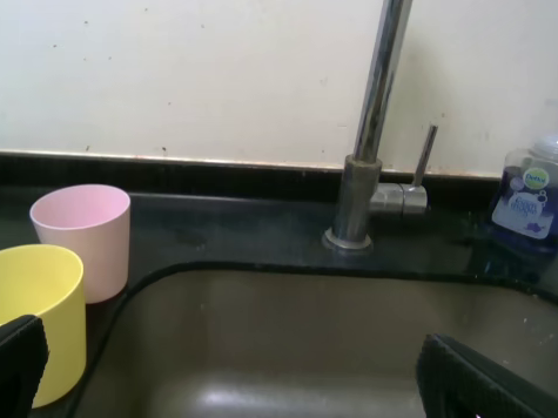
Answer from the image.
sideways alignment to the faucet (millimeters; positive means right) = +114
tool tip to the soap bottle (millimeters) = 430
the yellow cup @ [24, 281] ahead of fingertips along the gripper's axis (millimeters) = 109
